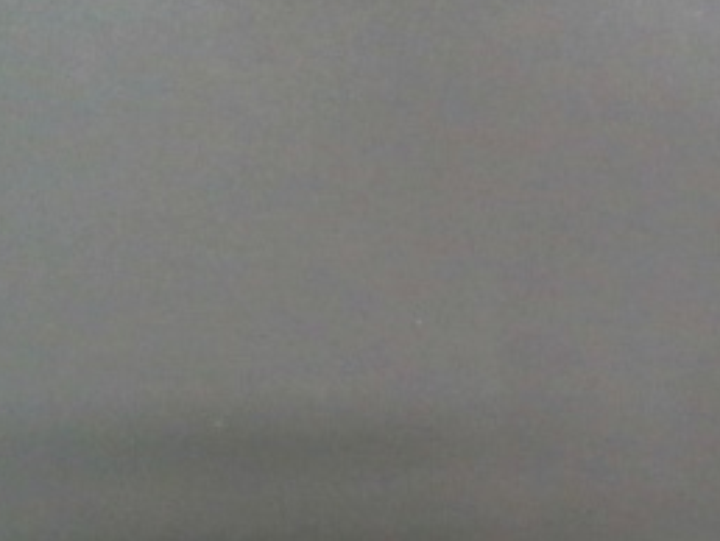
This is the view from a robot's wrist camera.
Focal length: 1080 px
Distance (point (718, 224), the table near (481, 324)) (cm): 13.4
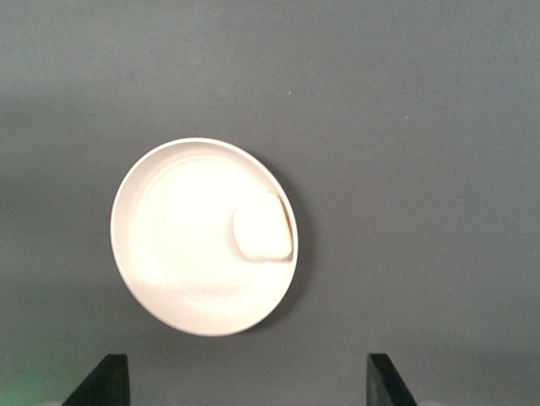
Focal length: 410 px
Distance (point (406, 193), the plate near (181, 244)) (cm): 22.7
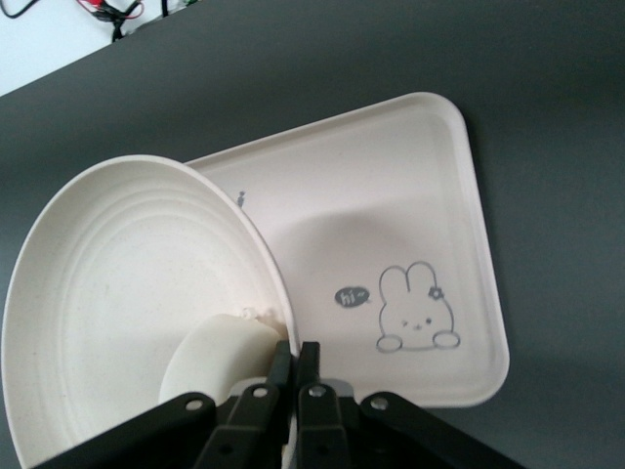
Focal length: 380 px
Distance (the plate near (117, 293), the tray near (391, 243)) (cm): 18.4
